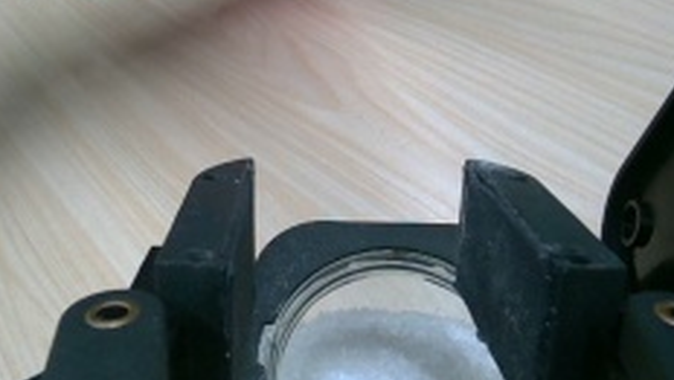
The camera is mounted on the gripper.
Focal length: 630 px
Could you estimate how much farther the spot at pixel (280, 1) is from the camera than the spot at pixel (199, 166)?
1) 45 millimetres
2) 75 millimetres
2) 75 millimetres
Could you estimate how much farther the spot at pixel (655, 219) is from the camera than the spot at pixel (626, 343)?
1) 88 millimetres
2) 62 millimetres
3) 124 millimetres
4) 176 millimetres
2) 62 millimetres
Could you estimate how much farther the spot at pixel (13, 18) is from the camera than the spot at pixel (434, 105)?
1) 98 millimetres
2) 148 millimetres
1) 98 millimetres
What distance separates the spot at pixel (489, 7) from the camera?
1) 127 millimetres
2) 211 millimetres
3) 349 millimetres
3) 349 millimetres
